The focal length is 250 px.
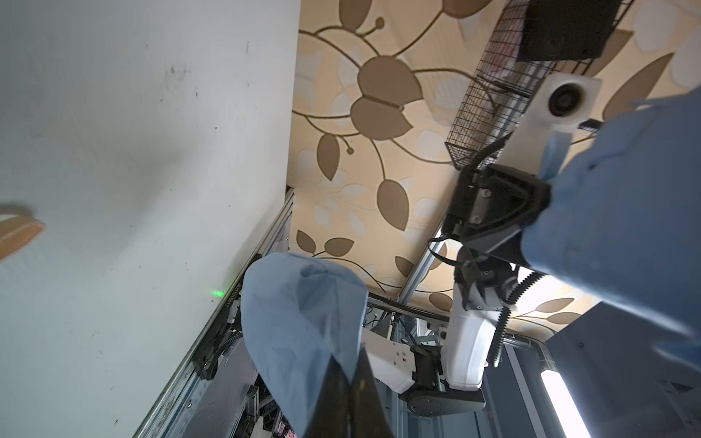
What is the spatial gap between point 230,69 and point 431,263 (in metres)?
0.61

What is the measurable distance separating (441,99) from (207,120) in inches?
16.78

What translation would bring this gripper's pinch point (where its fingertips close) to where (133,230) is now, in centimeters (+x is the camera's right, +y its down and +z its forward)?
(-16.5, -4.2, 9.0)

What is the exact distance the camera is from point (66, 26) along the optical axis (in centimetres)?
11.7

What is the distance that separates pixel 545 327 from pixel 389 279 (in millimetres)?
527

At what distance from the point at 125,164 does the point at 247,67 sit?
0.17m

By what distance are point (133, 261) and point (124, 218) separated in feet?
0.12

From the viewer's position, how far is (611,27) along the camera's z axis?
0.867ft

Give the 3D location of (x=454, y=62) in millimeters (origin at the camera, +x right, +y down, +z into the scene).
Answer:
(192, -268, 448)

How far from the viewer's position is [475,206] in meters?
0.22

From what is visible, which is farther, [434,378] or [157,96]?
[434,378]

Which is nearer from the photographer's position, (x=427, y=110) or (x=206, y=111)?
(x=206, y=111)

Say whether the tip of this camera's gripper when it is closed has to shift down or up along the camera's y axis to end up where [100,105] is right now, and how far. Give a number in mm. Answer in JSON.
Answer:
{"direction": "up", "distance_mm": 112}

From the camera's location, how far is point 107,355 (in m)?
0.19

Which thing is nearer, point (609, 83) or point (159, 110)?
point (159, 110)

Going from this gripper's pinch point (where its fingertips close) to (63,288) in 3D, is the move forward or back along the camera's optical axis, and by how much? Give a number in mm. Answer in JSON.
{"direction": "forward", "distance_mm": 52}

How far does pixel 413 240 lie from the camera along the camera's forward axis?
68.7cm

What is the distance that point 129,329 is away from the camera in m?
0.21

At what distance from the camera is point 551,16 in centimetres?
30.3

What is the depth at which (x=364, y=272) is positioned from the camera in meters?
0.79

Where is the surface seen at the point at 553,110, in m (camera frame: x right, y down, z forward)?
(0.156, -0.077, 0.187)

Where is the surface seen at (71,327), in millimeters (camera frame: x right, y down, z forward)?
(-181, 66, 158)

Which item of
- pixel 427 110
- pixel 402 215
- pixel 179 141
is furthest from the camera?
pixel 402 215

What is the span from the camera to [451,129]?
0.47 meters

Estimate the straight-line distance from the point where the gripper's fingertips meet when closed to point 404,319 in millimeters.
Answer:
802

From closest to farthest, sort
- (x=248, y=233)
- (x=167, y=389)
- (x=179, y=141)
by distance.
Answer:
(x=179, y=141), (x=167, y=389), (x=248, y=233)

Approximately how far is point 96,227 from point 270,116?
269mm
